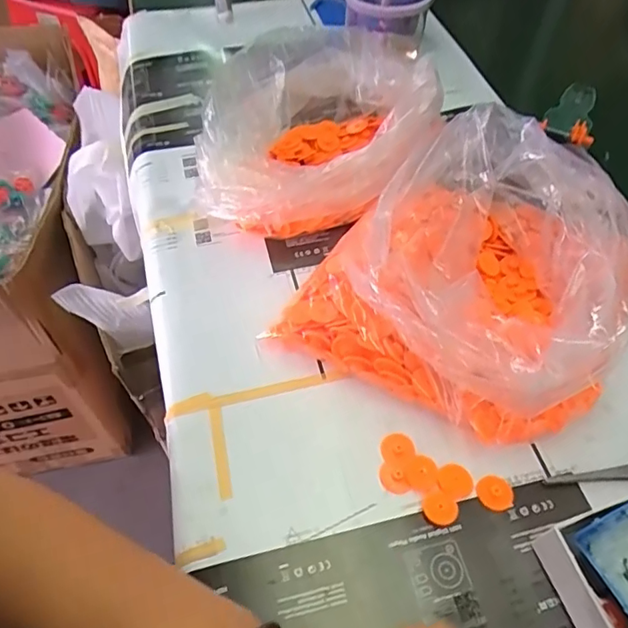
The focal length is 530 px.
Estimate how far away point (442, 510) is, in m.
0.327
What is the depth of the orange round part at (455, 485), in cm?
33.8
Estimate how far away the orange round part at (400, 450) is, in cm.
35.3
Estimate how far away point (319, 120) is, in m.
0.429
